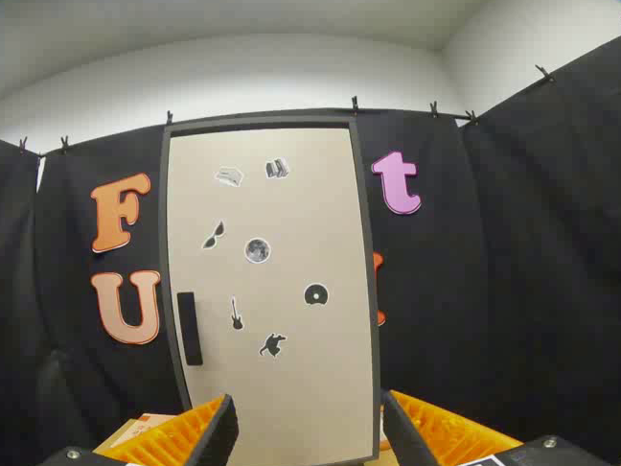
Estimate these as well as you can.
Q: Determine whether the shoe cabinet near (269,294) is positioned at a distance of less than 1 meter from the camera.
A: yes
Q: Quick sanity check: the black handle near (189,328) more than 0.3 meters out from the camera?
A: yes
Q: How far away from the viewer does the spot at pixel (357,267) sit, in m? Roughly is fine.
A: ~0.53 meters
